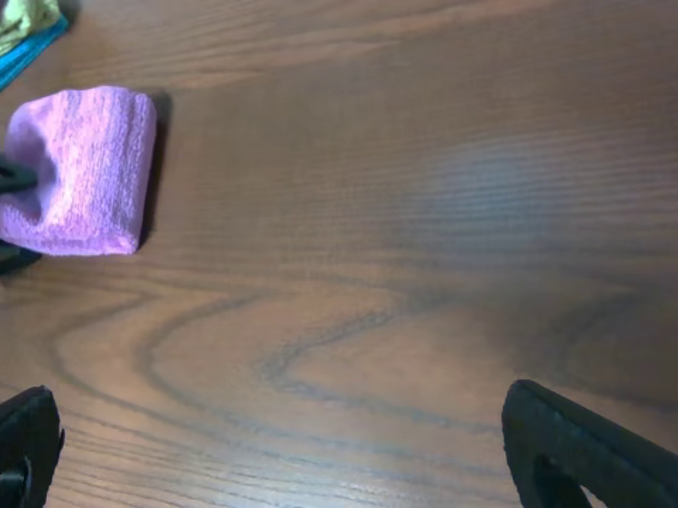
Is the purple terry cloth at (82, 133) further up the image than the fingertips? yes
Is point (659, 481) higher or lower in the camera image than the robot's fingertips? lower
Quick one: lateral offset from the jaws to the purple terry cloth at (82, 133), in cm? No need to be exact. left by 15 cm
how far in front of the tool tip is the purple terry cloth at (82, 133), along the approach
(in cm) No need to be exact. about 28 cm
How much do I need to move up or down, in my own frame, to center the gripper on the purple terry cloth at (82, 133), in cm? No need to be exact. up by 1 cm
